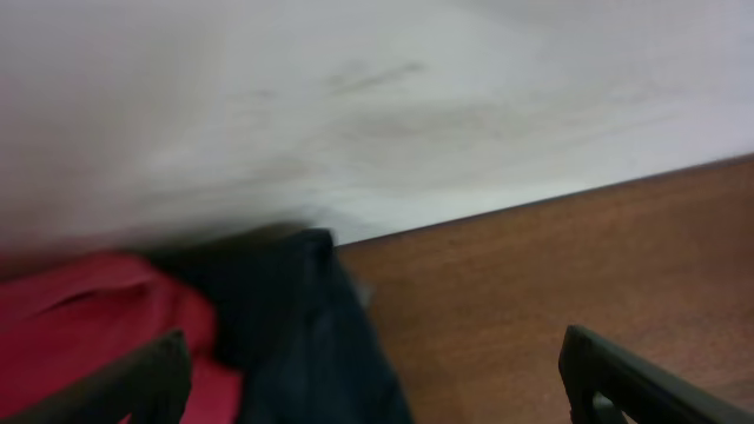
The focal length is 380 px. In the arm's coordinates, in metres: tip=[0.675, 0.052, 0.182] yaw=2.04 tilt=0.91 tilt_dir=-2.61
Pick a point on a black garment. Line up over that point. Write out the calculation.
Black garment: pixel (297, 337)
Where the gripper would land: (393, 377)
Error right in the picture ≈ -0.047 m
Error up in the picture ≈ 0.016 m
Picture right, in the arm's axes = (cos(yaw), sin(yaw)) = (cos(2.04), sin(2.04)) = (-0.452, 0.892)
Picture up, in the arm's axes = (-sin(yaw), cos(yaw)) = (-0.892, -0.452)
Move = error right × picture right + error up × picture up = -0.047 × (-0.452, 0.892) + 0.016 × (-0.892, -0.452) = (0.007, -0.049) m
Goal = tip + move = (0.675, 0.052) + (0.007, -0.049) = (0.682, 0.003) m
Distance to move = √(0.007² + (-0.049)²) = 0.049 m
Already lined up (within 0.02 m)? 0.049 ≥ 0.02, so no
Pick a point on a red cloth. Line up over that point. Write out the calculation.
Red cloth: pixel (85, 311)
Where the gripper would land: (393, 377)
Error right in the picture ≈ -0.139 m
Error up in the picture ≈ 0.023 m
Picture right, in the arm's axes = (cos(yaw), sin(yaw)) = (cos(2.04), sin(2.04)) = (-0.452, 0.892)
Picture up, in the arm's axes = (-sin(yaw), cos(yaw)) = (-0.892, -0.452)
Move = error right × picture right + error up × picture up = -0.139 × (-0.452, 0.892) + 0.023 × (-0.892, -0.452) = (0.042, -0.134) m
Goal = tip + move = (0.675, 0.052) + (0.042, -0.134) = (0.717, -0.082) m
Distance to move = √(0.042² + (-0.134)²) = 0.140 m
Already lined up (within 0.02 m)? 0.140 ≥ 0.02, so no
